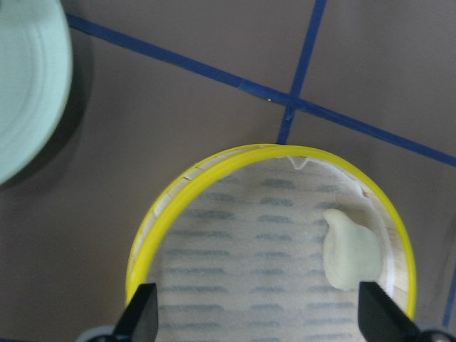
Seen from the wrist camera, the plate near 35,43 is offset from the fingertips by one hundred forty-three millimetres left.
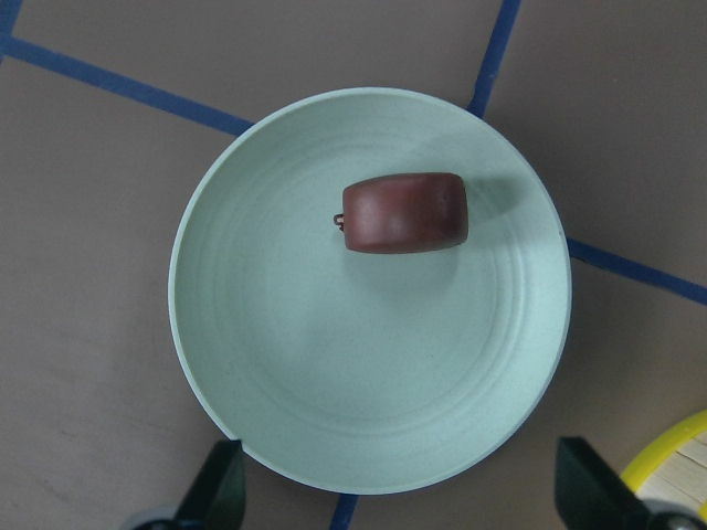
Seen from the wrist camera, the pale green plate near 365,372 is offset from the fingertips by eight millimetres left.
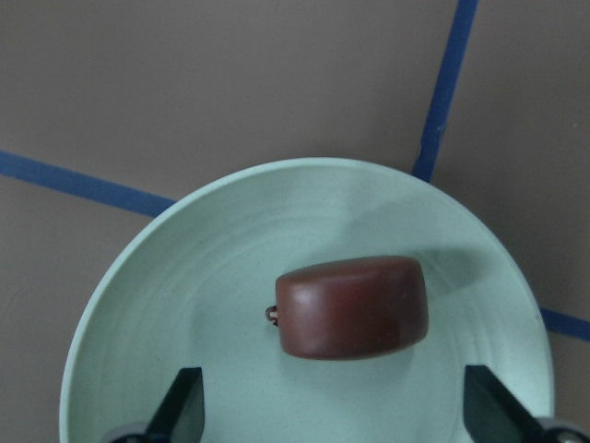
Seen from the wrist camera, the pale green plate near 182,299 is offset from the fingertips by sixty-one millimetres left.
